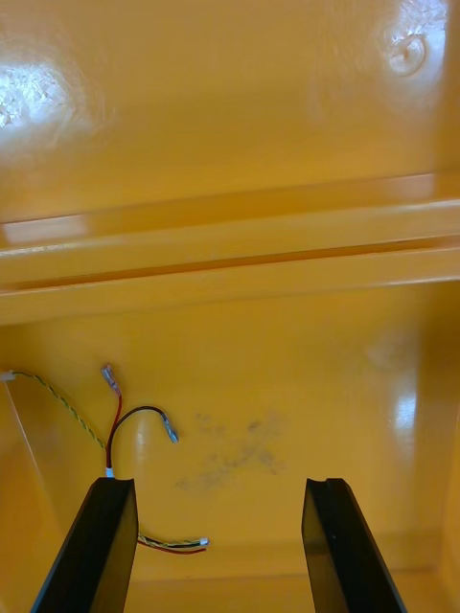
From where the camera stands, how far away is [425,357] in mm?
238

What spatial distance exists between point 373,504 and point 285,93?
0.935 ft

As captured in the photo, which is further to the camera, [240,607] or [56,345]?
[240,607]

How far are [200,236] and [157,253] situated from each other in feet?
0.061

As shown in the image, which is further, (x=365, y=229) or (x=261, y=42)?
(x=261, y=42)

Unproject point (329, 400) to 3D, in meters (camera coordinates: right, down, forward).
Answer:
(0.071, 0.063, 0.250)

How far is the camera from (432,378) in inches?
9.58

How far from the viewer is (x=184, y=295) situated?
6.18 inches

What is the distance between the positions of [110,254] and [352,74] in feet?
0.477

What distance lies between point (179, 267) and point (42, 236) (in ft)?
0.210

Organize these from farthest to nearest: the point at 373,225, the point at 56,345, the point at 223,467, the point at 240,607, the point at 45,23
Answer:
the point at 240,607, the point at 223,467, the point at 56,345, the point at 45,23, the point at 373,225

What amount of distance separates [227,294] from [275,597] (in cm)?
28.5

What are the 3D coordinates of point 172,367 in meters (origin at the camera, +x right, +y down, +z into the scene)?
(-0.031, 0.039, 0.241)

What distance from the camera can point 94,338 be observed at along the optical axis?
0.235 metres

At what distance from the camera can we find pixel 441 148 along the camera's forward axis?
194mm

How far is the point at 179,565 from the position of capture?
308 mm

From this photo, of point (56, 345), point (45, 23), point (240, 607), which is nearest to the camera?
point (45, 23)

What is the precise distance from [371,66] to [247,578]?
370mm

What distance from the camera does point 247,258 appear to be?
0.151 m

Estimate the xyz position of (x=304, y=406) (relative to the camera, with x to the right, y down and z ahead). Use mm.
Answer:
(55, 67, 251)

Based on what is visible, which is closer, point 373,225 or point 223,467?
point 373,225

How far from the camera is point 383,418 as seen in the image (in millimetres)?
254

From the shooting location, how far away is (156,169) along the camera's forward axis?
7.84 inches
